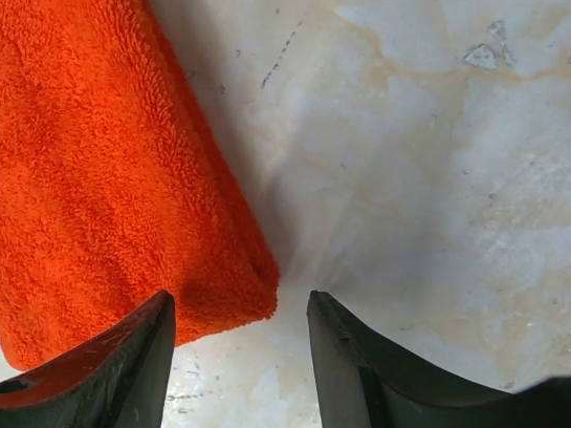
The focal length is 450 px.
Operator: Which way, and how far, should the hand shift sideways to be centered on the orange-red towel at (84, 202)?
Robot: Approximately 5.6 cm to the left.
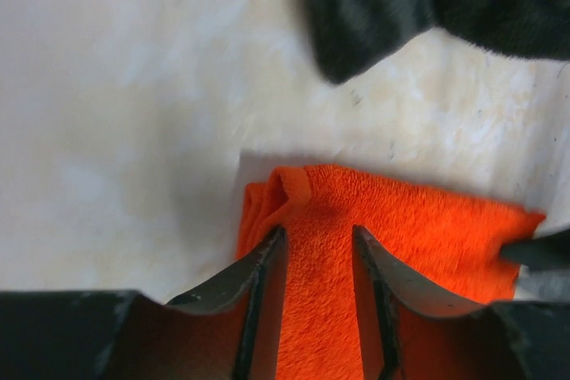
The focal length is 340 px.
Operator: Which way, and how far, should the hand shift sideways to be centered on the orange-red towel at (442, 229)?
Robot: Approximately 7.5 cm to the right.
